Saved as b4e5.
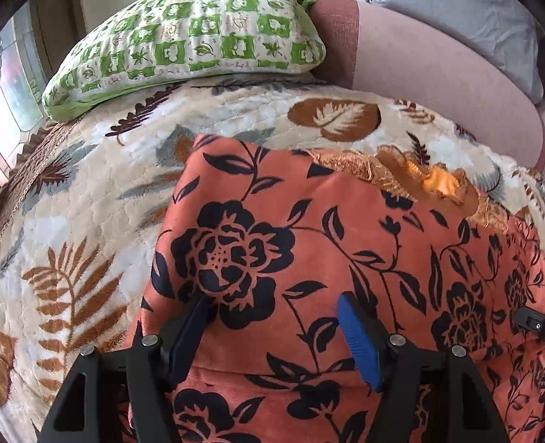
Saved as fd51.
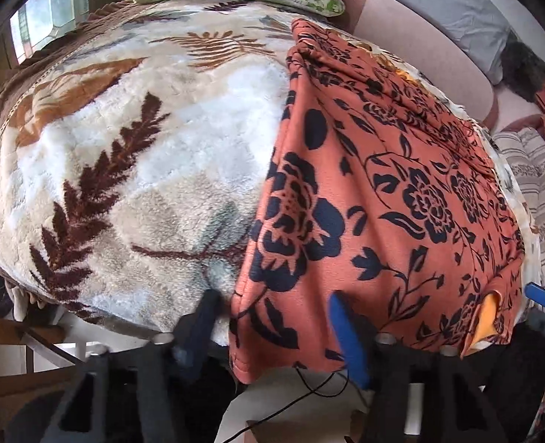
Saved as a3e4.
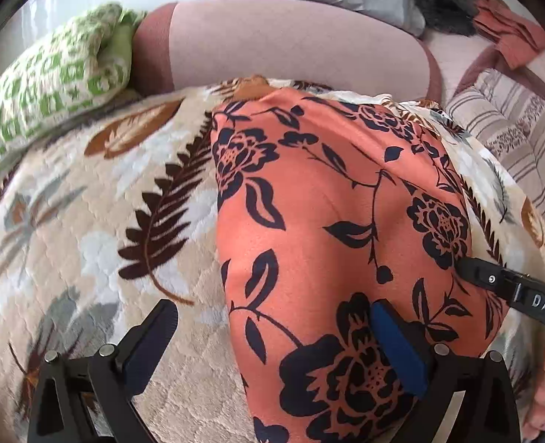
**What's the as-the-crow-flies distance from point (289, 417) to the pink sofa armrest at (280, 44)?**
Straight line: 20.2 inches.

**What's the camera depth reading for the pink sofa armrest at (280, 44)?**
About 13.8 inches.

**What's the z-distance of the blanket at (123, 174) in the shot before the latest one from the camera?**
I'd estimate 4.3 inches.

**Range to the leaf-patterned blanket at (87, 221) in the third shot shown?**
I'd say 6.3 inches.

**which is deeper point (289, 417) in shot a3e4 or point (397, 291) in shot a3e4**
That would be point (397, 291) in shot a3e4.

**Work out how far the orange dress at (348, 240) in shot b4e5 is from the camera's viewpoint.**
It's about 5.7 inches away.

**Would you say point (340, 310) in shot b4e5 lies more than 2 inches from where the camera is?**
Yes

